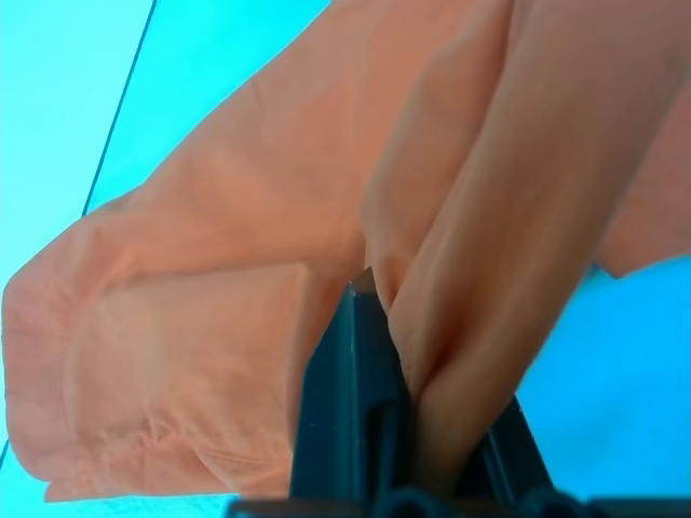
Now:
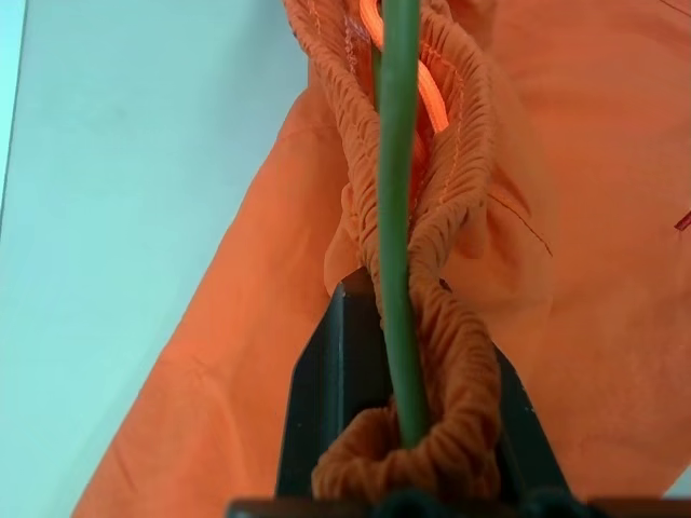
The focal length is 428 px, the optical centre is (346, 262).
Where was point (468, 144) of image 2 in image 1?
moved
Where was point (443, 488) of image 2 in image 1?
on the gripper
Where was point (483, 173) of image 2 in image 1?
moved
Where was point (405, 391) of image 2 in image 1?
moved
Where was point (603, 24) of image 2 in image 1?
out of view
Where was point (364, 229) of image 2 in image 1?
moved
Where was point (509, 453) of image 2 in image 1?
on the gripper
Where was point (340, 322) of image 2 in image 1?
on the gripper
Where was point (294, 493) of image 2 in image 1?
on the gripper
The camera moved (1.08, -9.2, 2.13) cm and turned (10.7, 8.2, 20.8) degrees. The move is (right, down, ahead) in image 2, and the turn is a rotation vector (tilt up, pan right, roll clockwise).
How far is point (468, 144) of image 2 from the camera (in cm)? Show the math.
Same point in image 1: it moved, so can't triangulate
Estimated depth ≈ 9.1 cm
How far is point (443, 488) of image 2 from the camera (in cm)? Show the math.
Same point in image 1: it moves with the camera, so can't triangulate
Estimated depth ≈ 5.8 cm
